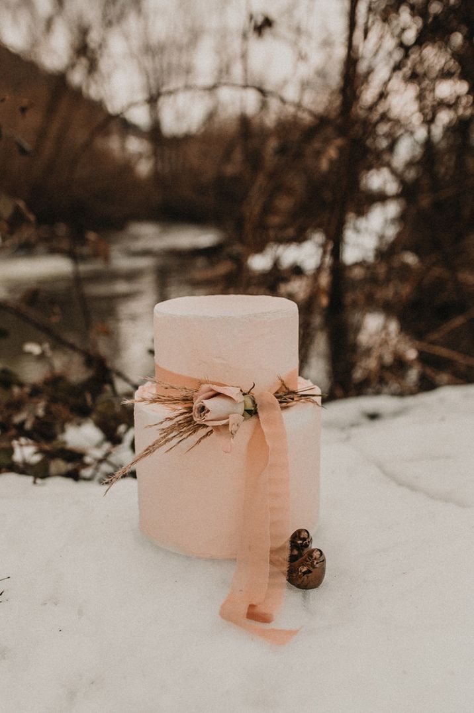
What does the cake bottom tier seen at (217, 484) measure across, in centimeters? 19.0cm
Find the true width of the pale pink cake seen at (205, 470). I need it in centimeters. 19.0cm
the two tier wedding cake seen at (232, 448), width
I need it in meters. 0.209m
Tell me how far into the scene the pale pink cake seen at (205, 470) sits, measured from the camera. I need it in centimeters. 77.4cm
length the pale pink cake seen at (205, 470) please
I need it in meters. 0.270m
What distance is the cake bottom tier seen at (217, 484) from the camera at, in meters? 0.775m
